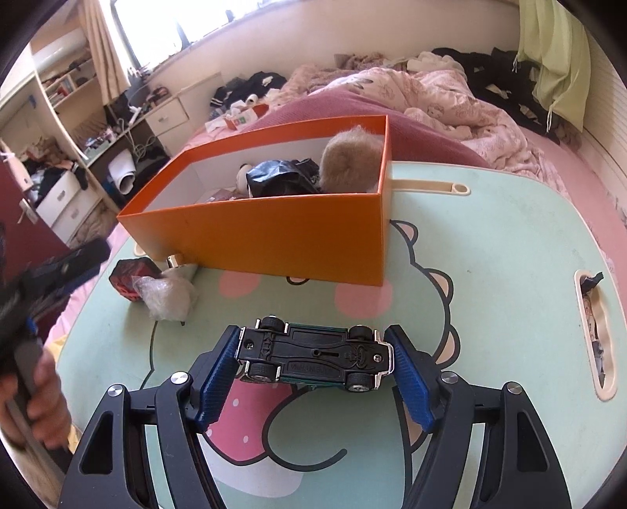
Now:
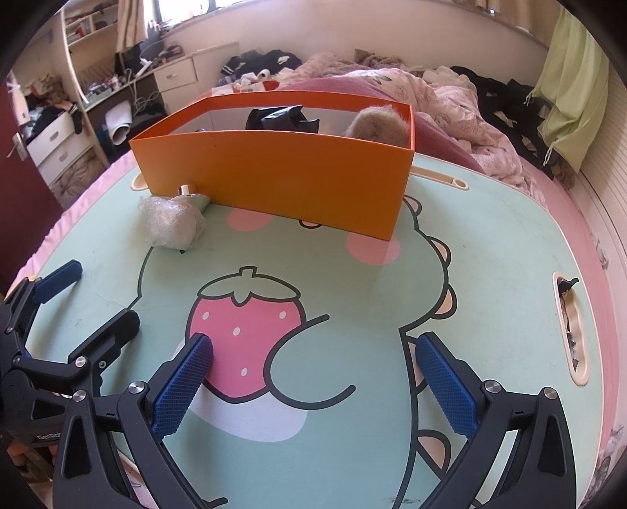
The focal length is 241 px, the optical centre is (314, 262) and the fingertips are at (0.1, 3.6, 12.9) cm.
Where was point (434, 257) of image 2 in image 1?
[433, 295]
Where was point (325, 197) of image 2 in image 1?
[304, 257]
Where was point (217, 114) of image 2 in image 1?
[199, 165]
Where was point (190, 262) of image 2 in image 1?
[191, 334]
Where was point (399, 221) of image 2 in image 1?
[393, 257]
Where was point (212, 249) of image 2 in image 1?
[208, 320]
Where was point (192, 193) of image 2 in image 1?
[179, 264]
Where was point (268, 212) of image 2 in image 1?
[256, 272]
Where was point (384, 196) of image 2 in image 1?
[362, 244]
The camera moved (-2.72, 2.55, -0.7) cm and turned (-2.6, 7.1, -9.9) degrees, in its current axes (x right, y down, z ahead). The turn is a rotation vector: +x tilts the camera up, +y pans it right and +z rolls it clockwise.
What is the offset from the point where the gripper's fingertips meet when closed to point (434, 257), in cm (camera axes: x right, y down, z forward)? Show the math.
Same point in image 1: (433, 295)
Lens distortion: small
Without the rotation = (433, 295) rotated by (2.6, -7.1, 9.9) degrees = (391, 299)
Disparity in x = 391 - 434 = -43 px
Pixels from centre = 391 - 314 = 77 px
Depth = (focal length * move right - pixels from centre * move ahead) / disparity = (241 * (-2.72) - 77 * (-0.7)) / (-43) = (-655.52 - (-53.9)) / (-43) = -601.62 / (-43) = 14.0 cm
Right of the camera: about 7.6 cm
Down from the camera: about -0.3 cm
From the fingertips = (right, down, depth) - fingertips = (7.6, -0.3, 14.0) - (0.1, 3.6, 12.9) = (7.5, -3.9, 1.1) cm
Would the fingertips close on that exact spot? no
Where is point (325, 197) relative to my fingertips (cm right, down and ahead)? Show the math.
Same point in image 1: (304, 257)
Lens distortion: small
Without the rotation = (304, 257) rotated by (2.6, -7.1, 9.9) degrees = (276, 242)
Disparity in x = 276 - 325 = -49 px
Pixels from centre = 276 - 314 = -38 px
Depth = (focal length * move right - pixels from centre * move ahead) / disparity = (241 * (-2.72) - (-38) * (-0.7)) / (-49) = (-655.52 - 26.6) / (-49) = -682.12 / (-49) = 13.9 cm
Right of the camera = (x - centre x) * depth / focal length = (325 - 314) * 13.9 / 241 = 0.6 cm
Down from the camera = (y - centre y) * depth / focal length = (197 - 262) * 13.9 / 241 = -3.7 cm
From the fingertips = (right, down, depth) - fingertips = (0.6, -3.7, 13.9) - (0.1, 3.6, 12.9) = (0.5, -7.3, 1.0) cm
Would the fingertips close on that exact spot? no
